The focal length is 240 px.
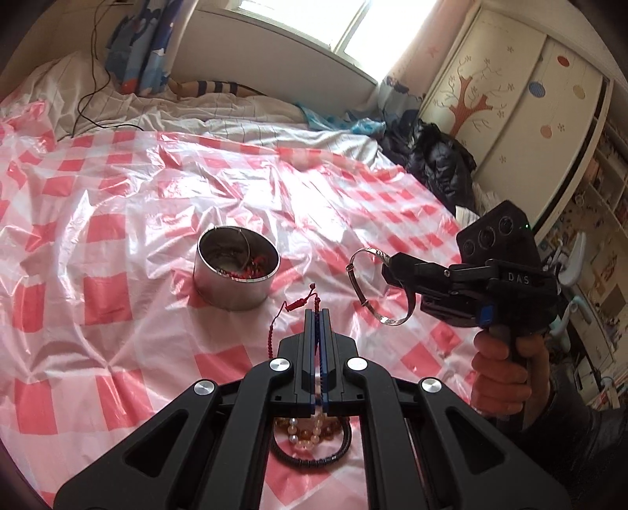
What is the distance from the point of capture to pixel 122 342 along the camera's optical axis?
0.553ft

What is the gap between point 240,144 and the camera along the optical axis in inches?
22.92

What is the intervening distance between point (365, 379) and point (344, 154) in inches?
35.66

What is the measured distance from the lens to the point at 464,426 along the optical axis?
0.046 meters

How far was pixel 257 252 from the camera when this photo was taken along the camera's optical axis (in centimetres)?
30.8

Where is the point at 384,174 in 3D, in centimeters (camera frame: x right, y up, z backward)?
(28.6, 32.2, -89.3)

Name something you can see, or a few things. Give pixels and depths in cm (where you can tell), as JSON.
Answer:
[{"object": "dark jacket", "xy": [436, 165], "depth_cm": 93.4}, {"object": "steel tin", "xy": [236, 271]}, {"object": "red-checked plastic sheet", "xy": [118, 243], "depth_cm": 22.5}, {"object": "red string bracelet", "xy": [293, 305]}, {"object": "bangle", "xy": [363, 300]}, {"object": "black cord bracelet", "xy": [314, 457]}]

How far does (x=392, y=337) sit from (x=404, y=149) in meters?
1.113

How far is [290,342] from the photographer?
0.312ft

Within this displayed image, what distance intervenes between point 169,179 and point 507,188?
177.5 centimetres

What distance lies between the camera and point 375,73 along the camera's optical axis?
45.30 inches

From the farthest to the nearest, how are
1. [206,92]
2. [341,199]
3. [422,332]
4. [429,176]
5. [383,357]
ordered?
[429,176], [206,92], [341,199], [422,332], [383,357]

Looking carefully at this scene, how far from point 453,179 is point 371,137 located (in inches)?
18.84

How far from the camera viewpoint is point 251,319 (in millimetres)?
260

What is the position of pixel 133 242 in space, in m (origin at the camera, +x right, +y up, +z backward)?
(-0.220, 0.016, -0.239)

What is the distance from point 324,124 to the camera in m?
1.028

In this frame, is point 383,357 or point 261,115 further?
point 261,115

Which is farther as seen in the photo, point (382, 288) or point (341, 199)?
point (341, 199)
